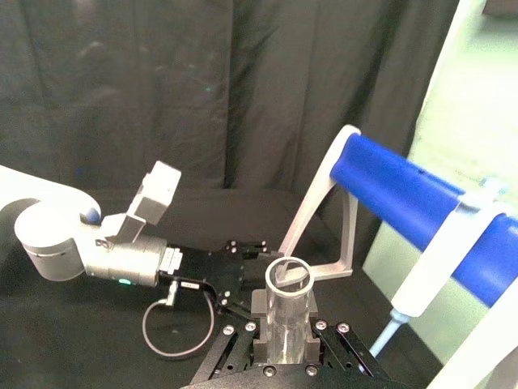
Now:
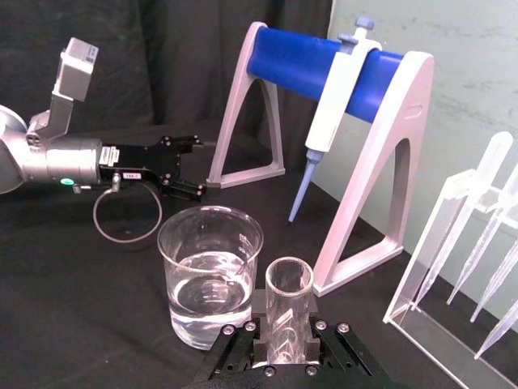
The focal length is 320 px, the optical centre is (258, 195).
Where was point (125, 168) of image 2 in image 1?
[185, 279]
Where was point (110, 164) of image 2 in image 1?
[170, 272]
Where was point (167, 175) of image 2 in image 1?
[227, 293]
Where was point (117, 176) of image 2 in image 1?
[175, 284]
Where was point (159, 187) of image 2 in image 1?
[215, 302]
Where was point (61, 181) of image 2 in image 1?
[119, 280]
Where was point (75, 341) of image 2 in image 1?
out of view
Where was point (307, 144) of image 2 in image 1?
[395, 304]
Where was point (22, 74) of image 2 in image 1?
[112, 132]
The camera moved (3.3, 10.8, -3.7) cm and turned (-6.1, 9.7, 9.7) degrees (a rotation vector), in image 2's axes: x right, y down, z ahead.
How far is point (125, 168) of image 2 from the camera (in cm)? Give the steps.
Same point in image 1: (185, 279)
Lens distortion: small
With the camera's turn undone = (185, 279) rotated by (6.1, -9.7, -9.7) degrees = (141, 263)
Disparity in y = 263 − 168 = 95 px
Pixels from centre = 263 − 195 = 68 px
Depth = (focal length × move down − pixels from centre × move ahead) ÷ disparity = (320 × 10.8 − 68 × (-3.7)) ÷ 95 = (3456 − (-251.6)) ÷ 95 = 3707.6 ÷ 95 = 39.0 cm
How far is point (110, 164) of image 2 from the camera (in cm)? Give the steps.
Same point in image 1: (170, 272)
Lens distortion: small
With the camera's turn undone = (170, 272) rotated by (6.1, -9.7, -9.7) degrees = (124, 259)
Disparity in y = 259 − 164 = 95 px
Pixels from centre = 259 − 195 = 64 px
Depth = (focal length × move down − pixels from centre × move ahead) ÷ disparity = (320 × 10.8 − 64 × (-3.7)) ÷ 95 = (3456 − (-236.8)) ÷ 95 = 3692.8 ÷ 95 = 38.9 cm
